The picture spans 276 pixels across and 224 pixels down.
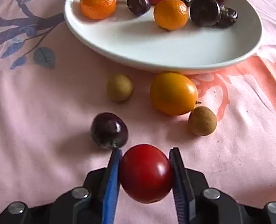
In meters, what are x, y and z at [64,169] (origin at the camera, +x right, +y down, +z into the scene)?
(-0.057, 0.045, 0.156)

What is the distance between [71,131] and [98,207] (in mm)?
112

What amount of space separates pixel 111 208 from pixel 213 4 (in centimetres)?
24.3

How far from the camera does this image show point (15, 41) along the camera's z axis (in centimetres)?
23.5

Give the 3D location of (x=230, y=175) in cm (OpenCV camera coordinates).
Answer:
(7.4, 5.3, 15.7)

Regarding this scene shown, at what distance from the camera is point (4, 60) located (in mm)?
216

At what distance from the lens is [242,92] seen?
0.666 ft

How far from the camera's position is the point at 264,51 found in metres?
0.239

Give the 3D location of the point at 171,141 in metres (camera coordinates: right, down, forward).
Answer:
(0.027, 0.024, 0.174)

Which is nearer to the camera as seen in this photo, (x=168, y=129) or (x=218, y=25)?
(x=168, y=129)

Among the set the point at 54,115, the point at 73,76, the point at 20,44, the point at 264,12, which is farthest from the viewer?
the point at 264,12

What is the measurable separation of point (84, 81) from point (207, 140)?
0.419ft

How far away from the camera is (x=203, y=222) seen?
65 millimetres

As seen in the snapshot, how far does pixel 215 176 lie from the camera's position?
0.517ft

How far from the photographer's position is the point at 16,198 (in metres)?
0.138

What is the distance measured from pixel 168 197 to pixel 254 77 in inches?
6.45

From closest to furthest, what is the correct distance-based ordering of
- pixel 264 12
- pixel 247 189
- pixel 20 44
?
pixel 247 189 → pixel 20 44 → pixel 264 12

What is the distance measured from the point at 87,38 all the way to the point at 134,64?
53 mm

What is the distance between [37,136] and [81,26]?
0.438 feet

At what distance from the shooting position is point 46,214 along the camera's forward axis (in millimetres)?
70

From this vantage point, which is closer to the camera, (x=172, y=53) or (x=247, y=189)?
(x=247, y=189)

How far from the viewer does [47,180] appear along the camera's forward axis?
15.0 centimetres

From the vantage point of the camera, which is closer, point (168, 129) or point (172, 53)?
point (168, 129)
